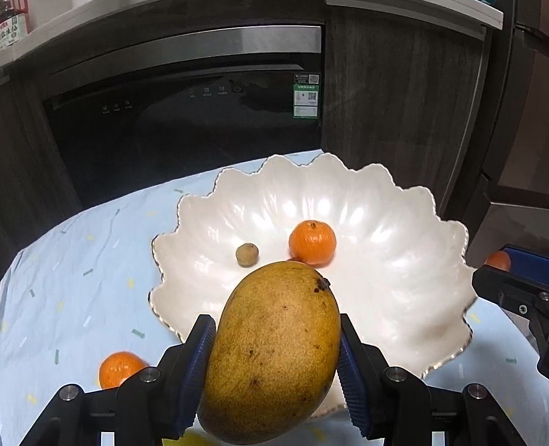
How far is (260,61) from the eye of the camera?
1.415 feet

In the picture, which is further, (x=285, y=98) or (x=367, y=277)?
(x=285, y=98)

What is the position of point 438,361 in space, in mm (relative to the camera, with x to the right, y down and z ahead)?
(108, 87, 146)

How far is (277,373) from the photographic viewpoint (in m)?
0.08

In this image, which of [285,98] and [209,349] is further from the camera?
[285,98]

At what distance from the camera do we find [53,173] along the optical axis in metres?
0.54

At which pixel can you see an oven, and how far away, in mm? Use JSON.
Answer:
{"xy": [192, 109], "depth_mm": 486}

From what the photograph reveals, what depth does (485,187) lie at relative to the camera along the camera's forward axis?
1.554 ft

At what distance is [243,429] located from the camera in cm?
7.6

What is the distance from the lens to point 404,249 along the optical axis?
0.28m

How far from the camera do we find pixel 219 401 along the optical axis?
8.1 cm

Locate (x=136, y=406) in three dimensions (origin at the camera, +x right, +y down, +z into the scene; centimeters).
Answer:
(-3.6, 4.7, 5.7)

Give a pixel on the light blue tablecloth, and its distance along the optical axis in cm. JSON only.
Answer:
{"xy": [58, 267], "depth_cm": 29.1}

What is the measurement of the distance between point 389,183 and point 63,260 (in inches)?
16.55

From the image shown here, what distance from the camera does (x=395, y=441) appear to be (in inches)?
1.85

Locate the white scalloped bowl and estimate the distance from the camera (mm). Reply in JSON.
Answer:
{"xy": [392, 220], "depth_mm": 300}

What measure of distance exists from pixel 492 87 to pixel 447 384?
1.782ft

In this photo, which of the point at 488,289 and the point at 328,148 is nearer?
the point at 488,289

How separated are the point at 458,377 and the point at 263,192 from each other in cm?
28.2

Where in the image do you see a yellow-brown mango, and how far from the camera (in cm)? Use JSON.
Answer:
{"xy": [271, 353], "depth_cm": 8.5}

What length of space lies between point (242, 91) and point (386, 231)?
1.128 ft
